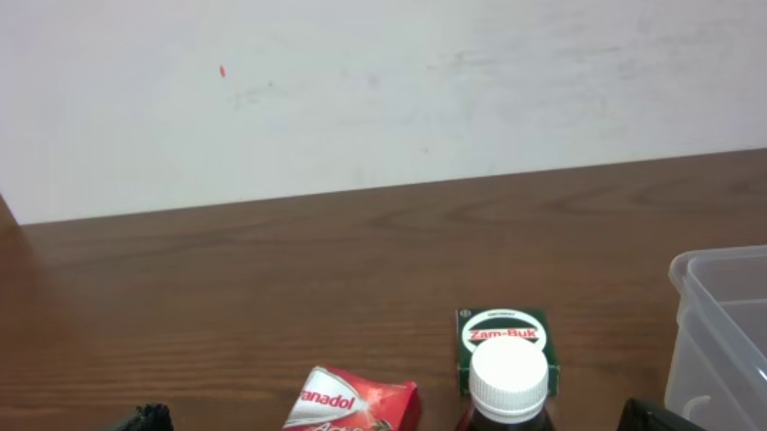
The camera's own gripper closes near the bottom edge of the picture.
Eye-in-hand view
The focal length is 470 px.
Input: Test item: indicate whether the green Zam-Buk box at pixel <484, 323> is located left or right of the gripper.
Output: right
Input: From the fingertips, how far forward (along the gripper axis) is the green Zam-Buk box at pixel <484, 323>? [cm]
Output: 20.5
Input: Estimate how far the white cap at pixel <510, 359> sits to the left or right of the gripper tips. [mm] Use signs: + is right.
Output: 50
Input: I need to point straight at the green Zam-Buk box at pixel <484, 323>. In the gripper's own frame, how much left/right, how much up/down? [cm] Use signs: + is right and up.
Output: [7.1, -11.3]
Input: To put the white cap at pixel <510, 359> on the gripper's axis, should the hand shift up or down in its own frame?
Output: down
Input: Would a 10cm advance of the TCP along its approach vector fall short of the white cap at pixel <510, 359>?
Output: no
